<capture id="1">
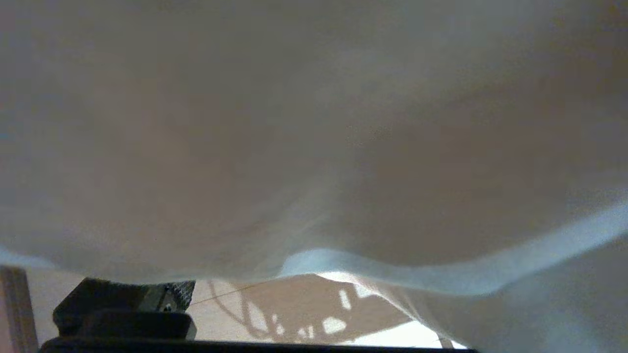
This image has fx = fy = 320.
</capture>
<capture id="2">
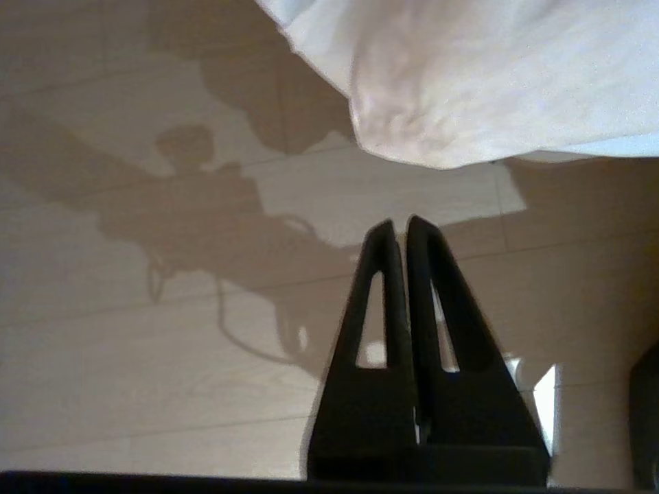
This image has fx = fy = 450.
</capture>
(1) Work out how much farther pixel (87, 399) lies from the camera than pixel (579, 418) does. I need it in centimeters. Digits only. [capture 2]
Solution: 16
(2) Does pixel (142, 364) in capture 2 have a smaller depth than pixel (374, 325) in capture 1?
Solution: No.
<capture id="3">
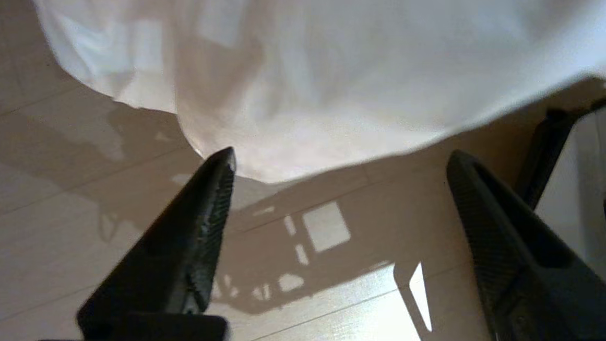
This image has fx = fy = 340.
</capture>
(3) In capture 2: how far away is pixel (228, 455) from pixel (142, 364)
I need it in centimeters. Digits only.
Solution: 20
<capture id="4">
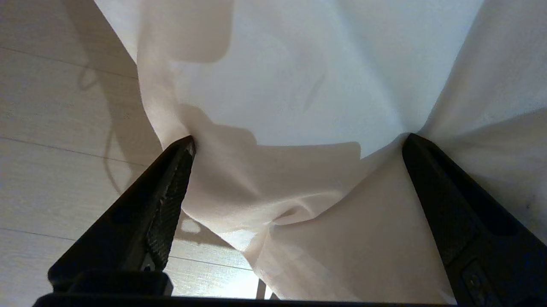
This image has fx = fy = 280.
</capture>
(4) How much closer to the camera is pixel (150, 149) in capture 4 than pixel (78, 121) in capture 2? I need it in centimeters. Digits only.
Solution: 11
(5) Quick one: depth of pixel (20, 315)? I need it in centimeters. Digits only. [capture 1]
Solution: 71
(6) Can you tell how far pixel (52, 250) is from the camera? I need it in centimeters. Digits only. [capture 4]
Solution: 64
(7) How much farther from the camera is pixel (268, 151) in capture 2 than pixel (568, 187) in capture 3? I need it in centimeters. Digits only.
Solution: 28
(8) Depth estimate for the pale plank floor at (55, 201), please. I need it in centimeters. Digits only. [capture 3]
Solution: 66
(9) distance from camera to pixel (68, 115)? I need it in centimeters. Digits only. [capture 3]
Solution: 67
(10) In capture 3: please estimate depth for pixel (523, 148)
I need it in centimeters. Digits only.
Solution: 61
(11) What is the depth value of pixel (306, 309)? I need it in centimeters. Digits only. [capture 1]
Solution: 64
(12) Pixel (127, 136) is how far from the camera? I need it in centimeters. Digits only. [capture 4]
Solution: 63
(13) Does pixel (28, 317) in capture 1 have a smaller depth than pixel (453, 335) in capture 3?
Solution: No.
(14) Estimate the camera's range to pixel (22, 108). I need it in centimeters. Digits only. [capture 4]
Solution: 60
